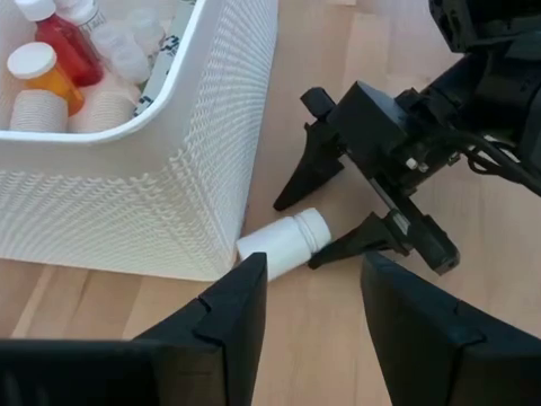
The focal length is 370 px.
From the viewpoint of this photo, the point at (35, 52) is 36.3 cm away.
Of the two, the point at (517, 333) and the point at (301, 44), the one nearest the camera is the point at (517, 333).
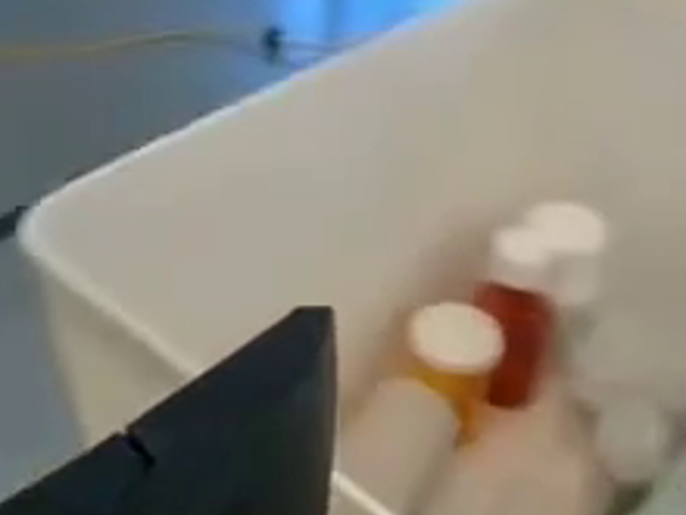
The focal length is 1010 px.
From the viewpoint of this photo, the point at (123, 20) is 270.1 cm away.
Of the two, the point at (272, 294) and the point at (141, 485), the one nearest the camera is the point at (141, 485).
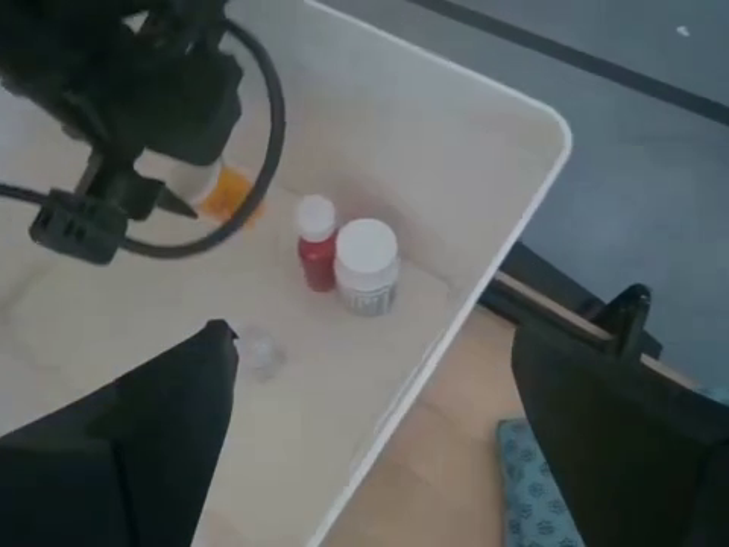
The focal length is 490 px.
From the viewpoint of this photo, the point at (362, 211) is 43.4 cm away.
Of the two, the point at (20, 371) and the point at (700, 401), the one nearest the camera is the point at (700, 401).
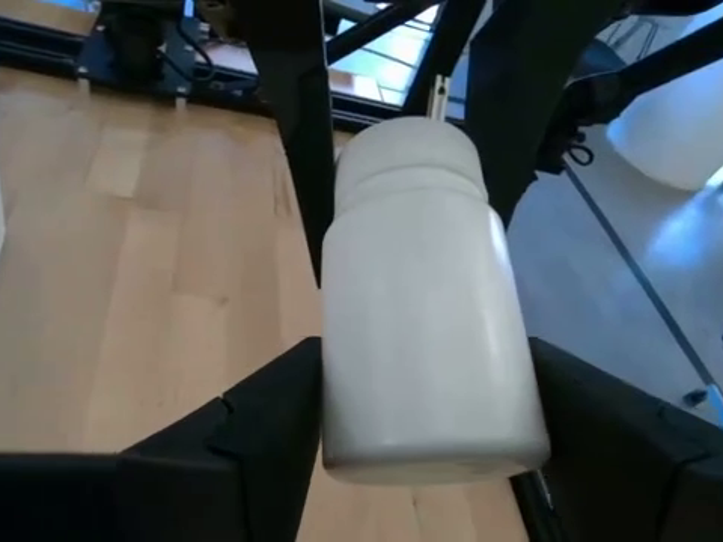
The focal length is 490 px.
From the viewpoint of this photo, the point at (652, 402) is 7.2 cm away.
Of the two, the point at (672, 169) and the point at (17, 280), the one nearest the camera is the point at (17, 280).
